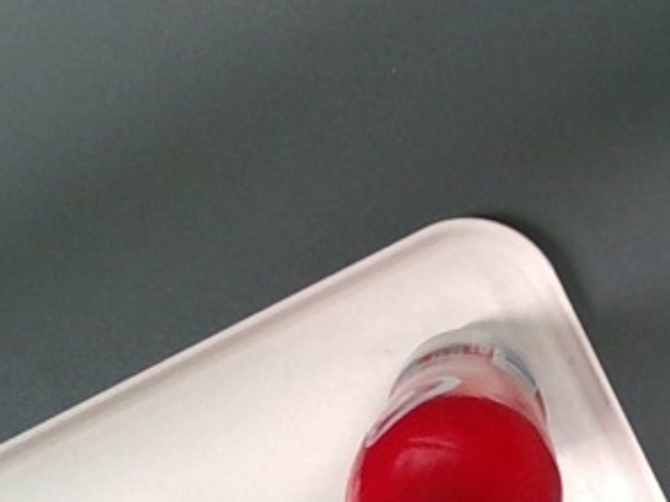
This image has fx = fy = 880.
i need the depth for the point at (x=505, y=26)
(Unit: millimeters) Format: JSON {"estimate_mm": 309}
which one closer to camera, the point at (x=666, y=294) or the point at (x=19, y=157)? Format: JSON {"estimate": "point at (x=666, y=294)"}
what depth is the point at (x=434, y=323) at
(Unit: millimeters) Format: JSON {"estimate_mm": 308}
